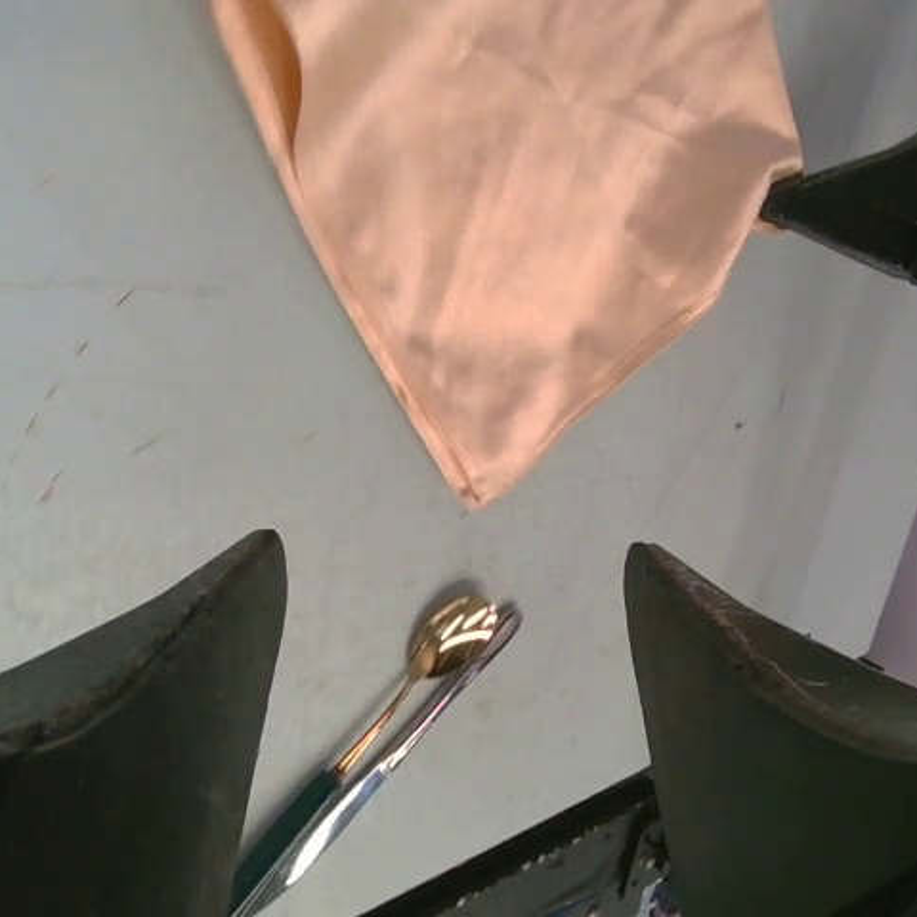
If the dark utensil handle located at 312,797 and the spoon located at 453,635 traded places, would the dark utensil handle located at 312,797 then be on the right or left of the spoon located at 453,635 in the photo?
right
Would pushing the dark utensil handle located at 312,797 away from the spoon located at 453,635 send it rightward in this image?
no
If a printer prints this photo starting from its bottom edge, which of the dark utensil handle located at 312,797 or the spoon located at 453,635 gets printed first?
the dark utensil handle
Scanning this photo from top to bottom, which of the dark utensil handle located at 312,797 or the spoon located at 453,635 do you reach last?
the dark utensil handle
